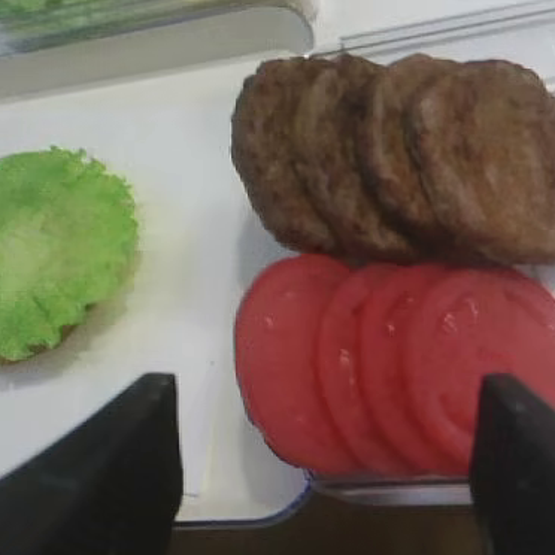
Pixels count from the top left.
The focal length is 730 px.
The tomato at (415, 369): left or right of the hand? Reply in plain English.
With the gripper as reference, the tomato at (415, 369) sits to the right.
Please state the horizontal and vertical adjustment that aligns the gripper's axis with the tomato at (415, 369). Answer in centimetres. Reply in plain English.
In the end effector's frame, pointing the fingers straight at the tomato at (415, 369) calls for a shift of 3.4 cm right and 6.4 cm down.
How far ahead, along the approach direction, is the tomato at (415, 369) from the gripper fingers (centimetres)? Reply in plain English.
The fingertips would draw level with the tomato at (415, 369) after a forward move of 13.7 cm.
